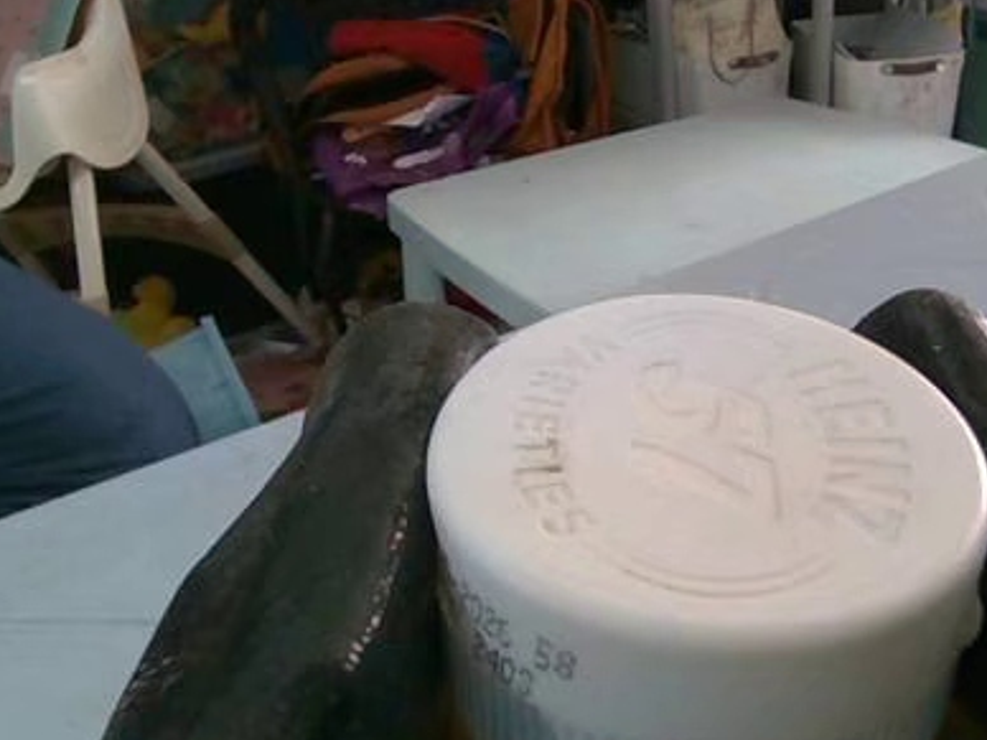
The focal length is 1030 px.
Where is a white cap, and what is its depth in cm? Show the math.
Pixel: (710, 509)
Edges: (448, 574), (978, 574)
Size in the image = 978 - 448 = 530 px
Real size ≈ 3.1 cm
Distance from the camera = focal length × real size / size in the image = 1030 × 3.1 / 530 = 6.0 cm
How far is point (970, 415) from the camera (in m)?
0.073
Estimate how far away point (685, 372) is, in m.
0.074
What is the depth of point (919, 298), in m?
0.090
